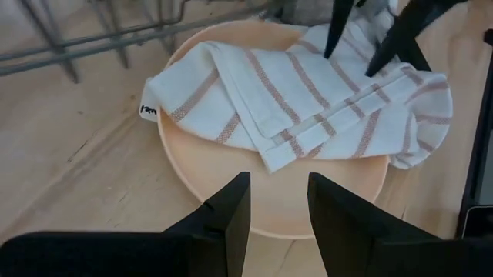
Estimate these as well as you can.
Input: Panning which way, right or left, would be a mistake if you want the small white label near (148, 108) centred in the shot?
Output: right
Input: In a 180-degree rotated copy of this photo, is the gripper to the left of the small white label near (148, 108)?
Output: yes
